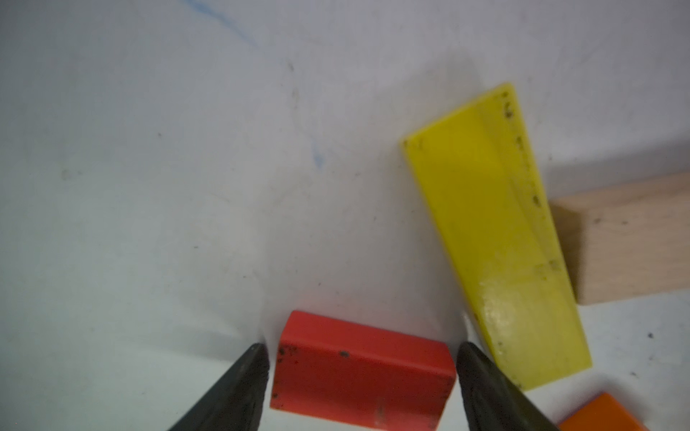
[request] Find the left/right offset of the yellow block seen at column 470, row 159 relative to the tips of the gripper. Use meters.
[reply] right 0.028 metres
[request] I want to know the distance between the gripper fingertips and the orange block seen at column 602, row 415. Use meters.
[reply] about 0.099 metres
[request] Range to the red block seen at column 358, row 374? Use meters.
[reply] about 0.076 metres
